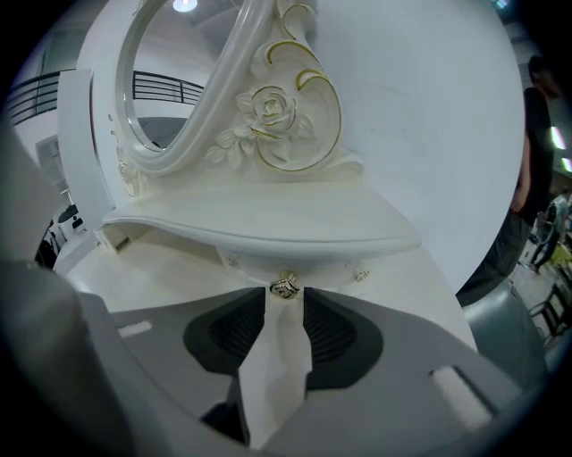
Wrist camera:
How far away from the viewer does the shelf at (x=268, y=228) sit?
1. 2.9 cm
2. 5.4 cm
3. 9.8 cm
3
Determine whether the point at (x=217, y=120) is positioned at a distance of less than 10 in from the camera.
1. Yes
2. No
1
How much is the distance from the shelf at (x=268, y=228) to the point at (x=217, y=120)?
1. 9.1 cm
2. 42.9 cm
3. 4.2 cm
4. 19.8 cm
4
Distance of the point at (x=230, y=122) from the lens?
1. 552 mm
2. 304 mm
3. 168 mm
3
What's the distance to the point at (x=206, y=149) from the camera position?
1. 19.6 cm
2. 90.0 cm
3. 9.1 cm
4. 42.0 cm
1
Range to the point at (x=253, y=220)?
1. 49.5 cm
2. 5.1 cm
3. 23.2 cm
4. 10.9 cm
4
